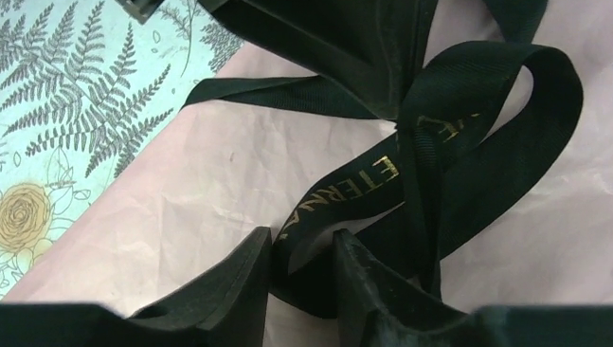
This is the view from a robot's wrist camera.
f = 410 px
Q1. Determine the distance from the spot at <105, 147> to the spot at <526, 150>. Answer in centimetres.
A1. Around 20.8 cm.

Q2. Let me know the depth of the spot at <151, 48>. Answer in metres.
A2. The camera is 0.242 m from the spot at <151, 48>.

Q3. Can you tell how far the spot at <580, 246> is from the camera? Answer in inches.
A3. The depth is 5.4 in.

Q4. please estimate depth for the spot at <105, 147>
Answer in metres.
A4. It's about 0.229 m away.

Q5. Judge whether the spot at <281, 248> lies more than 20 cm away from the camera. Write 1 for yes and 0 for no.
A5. 0

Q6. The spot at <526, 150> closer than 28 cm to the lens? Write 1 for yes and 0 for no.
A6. 1

